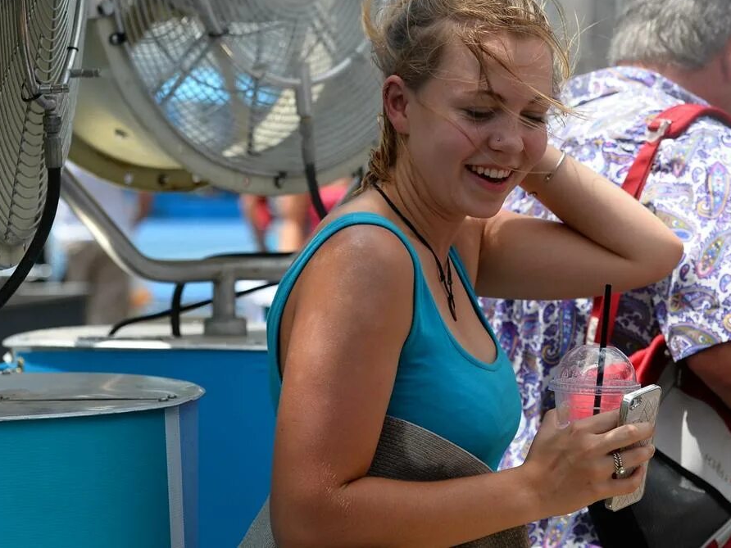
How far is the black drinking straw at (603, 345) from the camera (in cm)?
353.4
